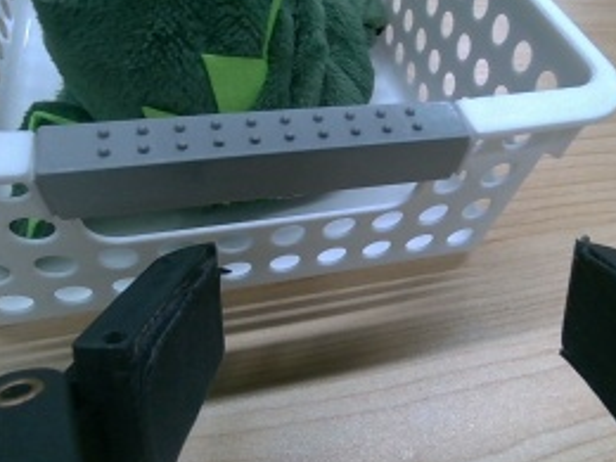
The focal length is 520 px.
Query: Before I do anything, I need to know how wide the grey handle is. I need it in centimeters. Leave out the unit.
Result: 1.6
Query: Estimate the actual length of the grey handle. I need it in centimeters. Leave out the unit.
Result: 7.9
